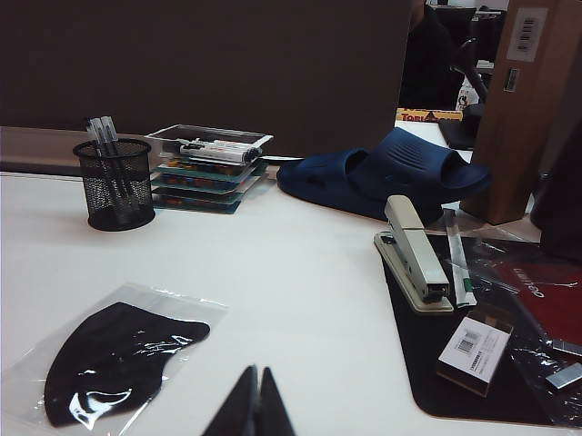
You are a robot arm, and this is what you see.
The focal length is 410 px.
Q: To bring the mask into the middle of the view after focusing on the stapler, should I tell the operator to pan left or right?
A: Left
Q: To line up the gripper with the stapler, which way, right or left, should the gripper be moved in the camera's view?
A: Right
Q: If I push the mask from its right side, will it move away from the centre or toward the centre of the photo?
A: Away from the centre
